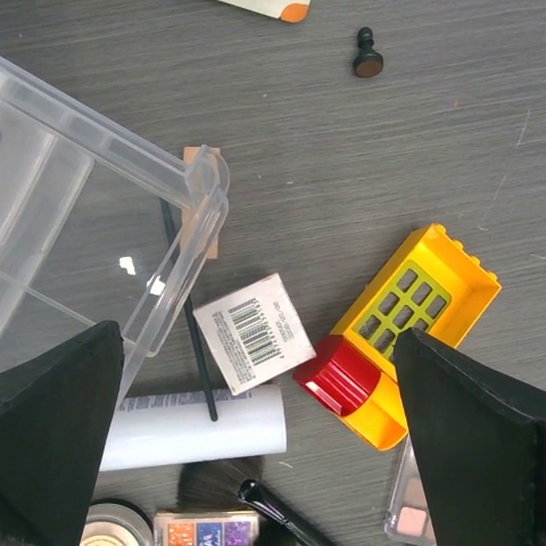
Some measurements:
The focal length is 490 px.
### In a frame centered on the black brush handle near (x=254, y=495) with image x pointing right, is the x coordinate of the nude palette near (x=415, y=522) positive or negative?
positive

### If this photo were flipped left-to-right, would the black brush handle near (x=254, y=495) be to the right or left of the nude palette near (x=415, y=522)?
right

